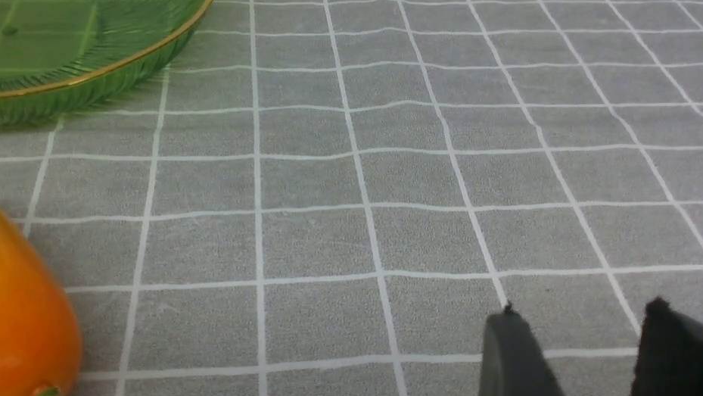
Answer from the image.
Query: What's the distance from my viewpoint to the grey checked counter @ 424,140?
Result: 14 in
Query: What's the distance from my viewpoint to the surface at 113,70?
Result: 13 in
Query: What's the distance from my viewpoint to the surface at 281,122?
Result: 14 in
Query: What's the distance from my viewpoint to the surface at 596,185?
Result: 13 in
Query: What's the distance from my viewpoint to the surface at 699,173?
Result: 14 in
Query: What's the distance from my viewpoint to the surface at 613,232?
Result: 12 in
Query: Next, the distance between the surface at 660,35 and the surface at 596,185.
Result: 7 in
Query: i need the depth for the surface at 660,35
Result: 19 in
